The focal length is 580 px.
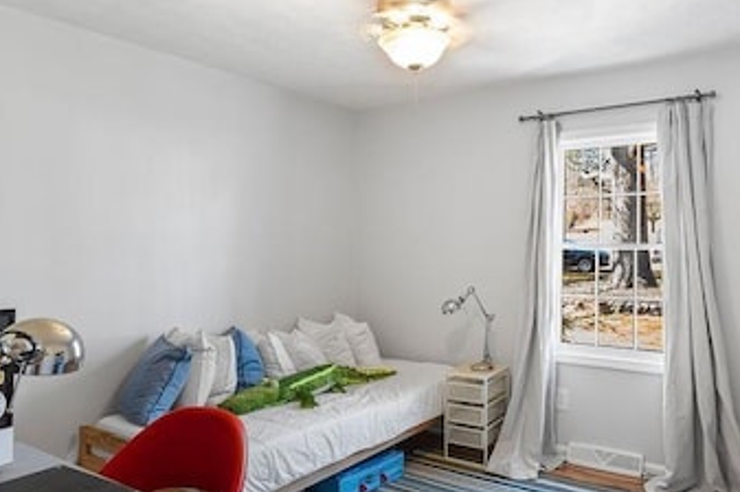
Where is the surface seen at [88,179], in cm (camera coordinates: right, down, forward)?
(-144, -35, 340)

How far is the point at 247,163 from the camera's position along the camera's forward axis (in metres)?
4.13

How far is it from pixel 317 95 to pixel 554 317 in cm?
241

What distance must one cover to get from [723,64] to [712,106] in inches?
9.6

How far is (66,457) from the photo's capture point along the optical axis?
10.9 ft

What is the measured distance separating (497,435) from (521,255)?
125 centimetres

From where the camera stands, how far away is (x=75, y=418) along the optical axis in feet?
10.9

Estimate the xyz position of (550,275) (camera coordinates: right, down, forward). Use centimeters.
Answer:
(122, 20, 369)

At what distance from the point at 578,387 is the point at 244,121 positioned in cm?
287

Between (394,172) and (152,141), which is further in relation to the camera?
(394,172)

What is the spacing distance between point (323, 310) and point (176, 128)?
170 cm

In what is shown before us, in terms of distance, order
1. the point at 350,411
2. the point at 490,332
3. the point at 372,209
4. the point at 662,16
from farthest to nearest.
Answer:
1. the point at 372,209
2. the point at 490,332
3. the point at 350,411
4. the point at 662,16

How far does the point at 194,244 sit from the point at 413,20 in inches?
83.8

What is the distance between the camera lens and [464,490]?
3331 millimetres

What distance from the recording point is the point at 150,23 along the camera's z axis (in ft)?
10.6

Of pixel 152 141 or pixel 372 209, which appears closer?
pixel 152 141

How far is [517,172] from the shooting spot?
3909 millimetres

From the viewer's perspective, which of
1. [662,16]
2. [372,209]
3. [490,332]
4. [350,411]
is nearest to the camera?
[662,16]

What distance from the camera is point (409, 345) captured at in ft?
14.9

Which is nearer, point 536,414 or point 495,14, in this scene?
point 495,14

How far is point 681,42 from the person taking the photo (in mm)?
2963

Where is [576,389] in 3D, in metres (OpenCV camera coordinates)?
(1.40, 0.97, 3.66)

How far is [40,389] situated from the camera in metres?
3.19
